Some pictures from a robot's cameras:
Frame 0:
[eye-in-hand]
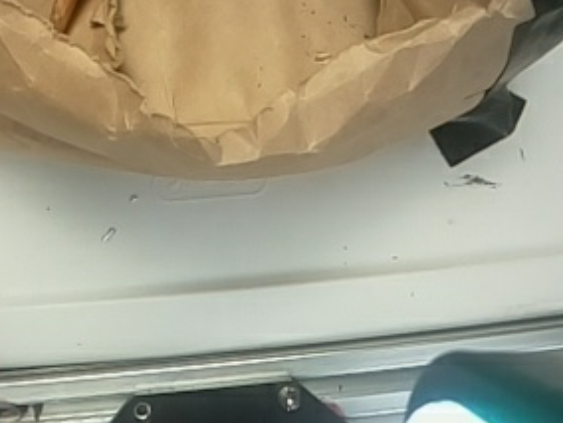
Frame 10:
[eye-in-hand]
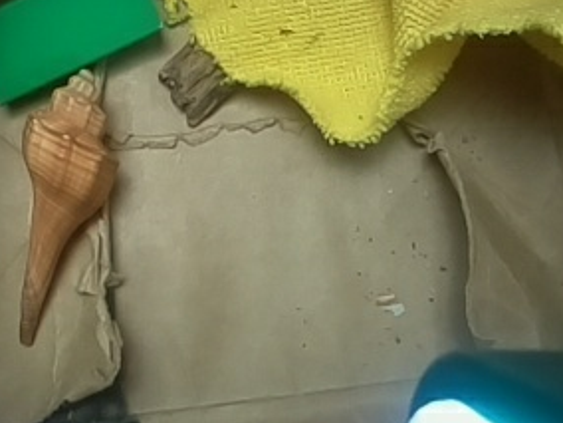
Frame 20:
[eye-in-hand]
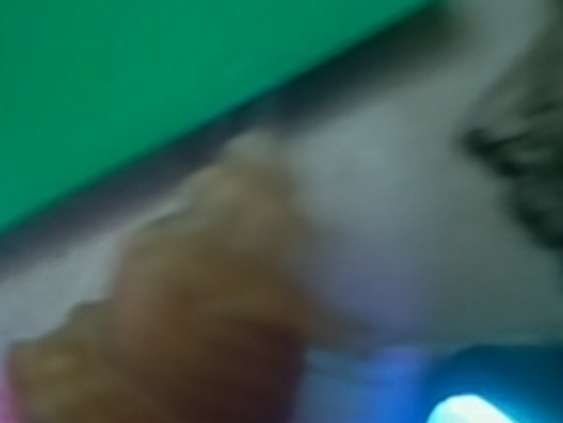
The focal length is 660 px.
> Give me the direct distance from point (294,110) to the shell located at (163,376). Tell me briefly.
31 mm
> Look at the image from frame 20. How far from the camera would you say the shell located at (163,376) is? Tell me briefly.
68 mm.
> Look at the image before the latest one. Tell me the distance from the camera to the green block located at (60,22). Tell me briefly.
Around 197 mm.
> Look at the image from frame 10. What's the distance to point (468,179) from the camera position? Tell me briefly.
234 mm.
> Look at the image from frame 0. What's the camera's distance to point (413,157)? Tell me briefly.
It's roughly 302 mm from the lens.
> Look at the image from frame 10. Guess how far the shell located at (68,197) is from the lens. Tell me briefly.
186 mm or so.
